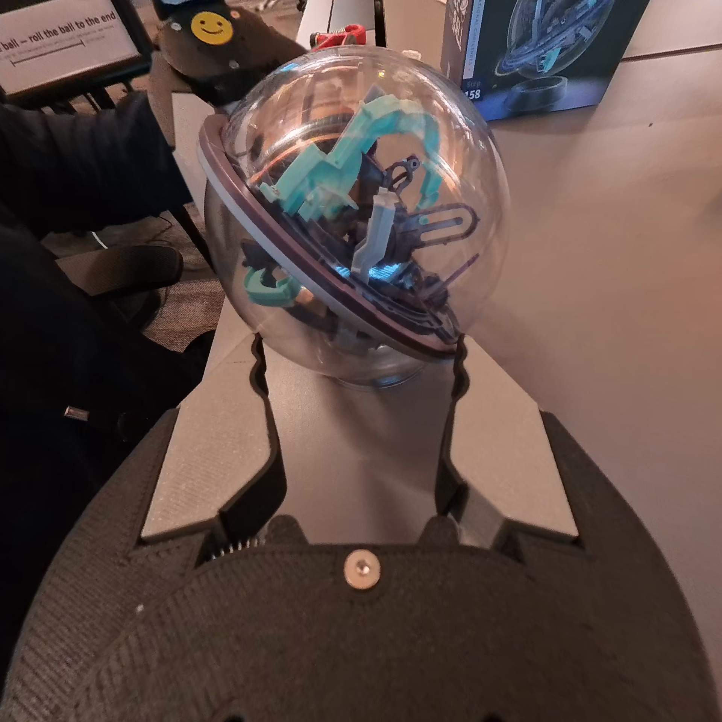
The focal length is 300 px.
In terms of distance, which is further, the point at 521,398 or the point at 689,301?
the point at 689,301

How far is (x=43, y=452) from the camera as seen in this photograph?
210 millimetres

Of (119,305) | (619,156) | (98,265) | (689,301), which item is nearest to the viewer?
(689,301)

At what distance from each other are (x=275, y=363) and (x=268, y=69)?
0.206 metres

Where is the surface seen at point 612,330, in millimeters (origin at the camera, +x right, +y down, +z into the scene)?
(190, -23, 229)

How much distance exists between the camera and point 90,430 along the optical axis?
0.767 ft

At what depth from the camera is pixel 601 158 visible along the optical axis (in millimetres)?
325

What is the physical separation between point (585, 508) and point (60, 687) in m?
0.091

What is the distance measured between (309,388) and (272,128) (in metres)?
0.164

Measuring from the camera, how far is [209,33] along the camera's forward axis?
19.8 centimetres

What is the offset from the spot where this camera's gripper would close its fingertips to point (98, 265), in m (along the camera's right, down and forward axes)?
(-0.373, -0.121, 0.277)

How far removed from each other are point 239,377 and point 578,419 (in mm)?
213

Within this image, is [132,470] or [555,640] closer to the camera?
[555,640]

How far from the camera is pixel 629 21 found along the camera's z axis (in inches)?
12.19

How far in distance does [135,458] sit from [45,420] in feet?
0.726

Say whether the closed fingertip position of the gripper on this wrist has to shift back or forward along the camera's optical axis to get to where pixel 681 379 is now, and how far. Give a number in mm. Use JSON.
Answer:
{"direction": "forward", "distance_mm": 53}

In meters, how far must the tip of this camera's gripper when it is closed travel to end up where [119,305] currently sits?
1.479

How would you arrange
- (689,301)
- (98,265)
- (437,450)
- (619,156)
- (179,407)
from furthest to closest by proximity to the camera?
1. (98,265)
2. (619,156)
3. (689,301)
4. (437,450)
5. (179,407)

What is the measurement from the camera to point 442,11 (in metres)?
0.579

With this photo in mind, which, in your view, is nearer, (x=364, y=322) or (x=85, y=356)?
(x=364, y=322)

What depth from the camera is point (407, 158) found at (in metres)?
0.112

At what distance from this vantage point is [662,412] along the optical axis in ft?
0.647

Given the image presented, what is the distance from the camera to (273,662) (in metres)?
0.040

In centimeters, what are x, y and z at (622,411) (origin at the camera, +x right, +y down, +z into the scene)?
(17.3, 3.4, 20.1)

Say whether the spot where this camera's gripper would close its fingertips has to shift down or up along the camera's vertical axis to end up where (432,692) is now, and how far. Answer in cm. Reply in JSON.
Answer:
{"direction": "down", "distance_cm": 5.6}

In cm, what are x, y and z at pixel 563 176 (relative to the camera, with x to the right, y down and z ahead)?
(21.2, -19.3, 31.8)

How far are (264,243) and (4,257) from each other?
260 mm
